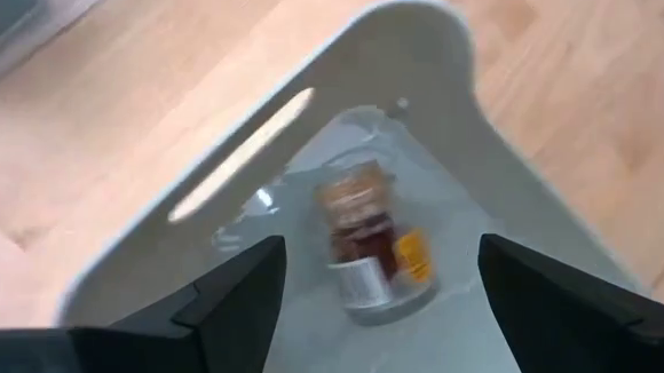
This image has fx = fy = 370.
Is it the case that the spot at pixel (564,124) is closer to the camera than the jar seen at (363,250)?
No.
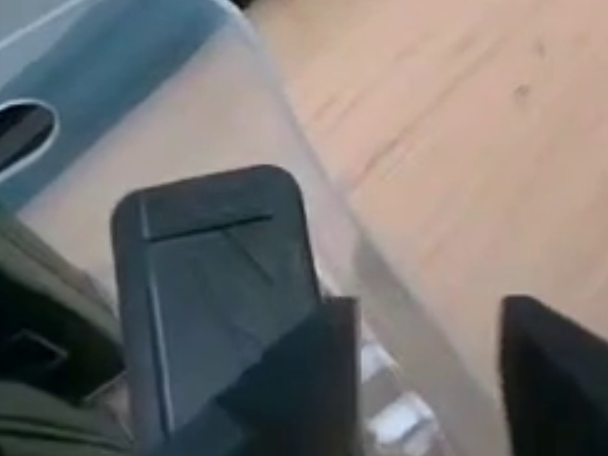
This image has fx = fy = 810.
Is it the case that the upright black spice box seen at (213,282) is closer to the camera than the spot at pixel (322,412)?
No.
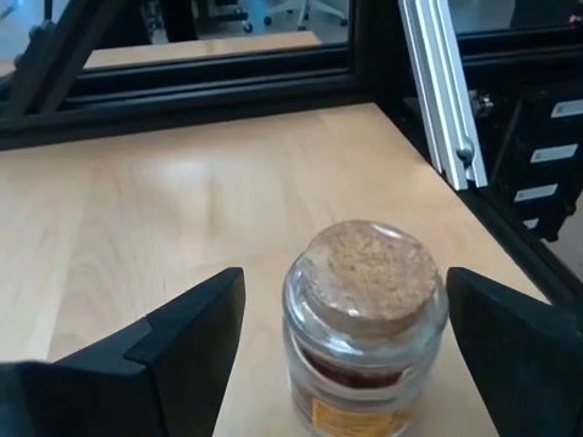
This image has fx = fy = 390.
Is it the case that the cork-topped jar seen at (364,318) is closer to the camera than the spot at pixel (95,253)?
Yes.
